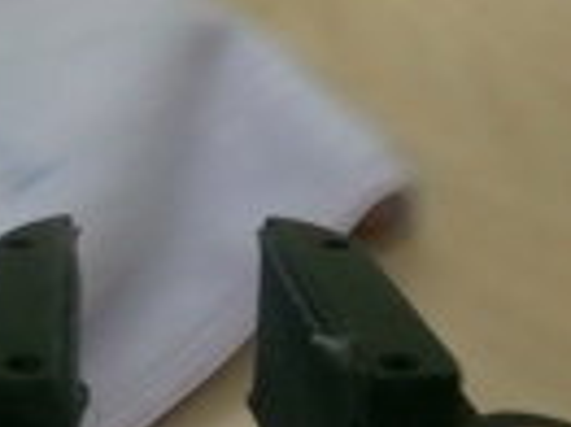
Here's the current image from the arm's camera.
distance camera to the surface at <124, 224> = 19.2 centimeters
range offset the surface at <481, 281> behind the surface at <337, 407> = 10.7 centimeters
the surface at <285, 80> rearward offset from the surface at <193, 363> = 3.5 centimeters
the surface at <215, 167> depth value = 20.1 centimeters
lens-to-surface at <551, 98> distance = 21.0 centimeters
